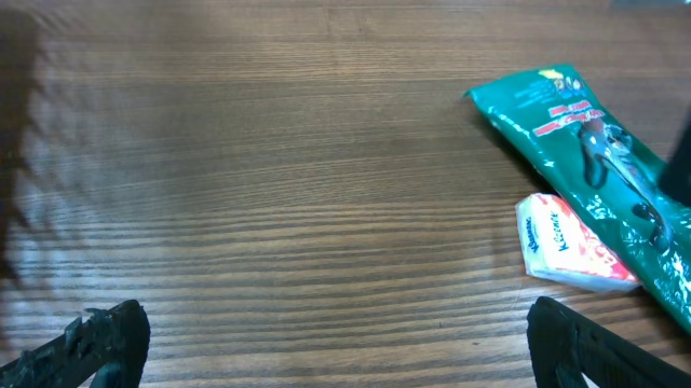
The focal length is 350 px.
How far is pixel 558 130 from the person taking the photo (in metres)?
0.255

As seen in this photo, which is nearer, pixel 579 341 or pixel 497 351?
pixel 579 341

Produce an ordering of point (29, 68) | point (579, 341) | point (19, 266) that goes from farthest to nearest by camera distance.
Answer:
point (29, 68), point (19, 266), point (579, 341)

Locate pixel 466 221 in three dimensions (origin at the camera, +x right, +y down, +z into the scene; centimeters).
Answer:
(8.6, 1.9, 25.1)

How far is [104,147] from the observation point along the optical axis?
9.64 inches

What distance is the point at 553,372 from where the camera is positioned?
0.080 meters

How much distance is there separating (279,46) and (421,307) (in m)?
0.250

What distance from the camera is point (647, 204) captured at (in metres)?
0.228

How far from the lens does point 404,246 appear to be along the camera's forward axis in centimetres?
23.6

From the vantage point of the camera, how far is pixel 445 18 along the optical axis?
36.5 cm

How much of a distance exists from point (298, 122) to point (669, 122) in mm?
349

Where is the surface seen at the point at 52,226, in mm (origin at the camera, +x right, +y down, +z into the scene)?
(-182, 20, 214)

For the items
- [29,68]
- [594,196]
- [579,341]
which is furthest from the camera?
[29,68]

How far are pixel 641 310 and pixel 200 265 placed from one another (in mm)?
292

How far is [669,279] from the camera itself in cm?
21.3

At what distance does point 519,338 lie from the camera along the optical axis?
0.708ft

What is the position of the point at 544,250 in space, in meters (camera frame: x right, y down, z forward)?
(0.126, 0.036, 0.222)

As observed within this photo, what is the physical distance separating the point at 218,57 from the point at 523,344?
12.43 inches

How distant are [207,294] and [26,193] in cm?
13.8

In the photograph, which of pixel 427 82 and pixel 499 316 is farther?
pixel 427 82

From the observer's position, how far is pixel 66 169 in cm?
23.3

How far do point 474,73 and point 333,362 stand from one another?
27.9 cm
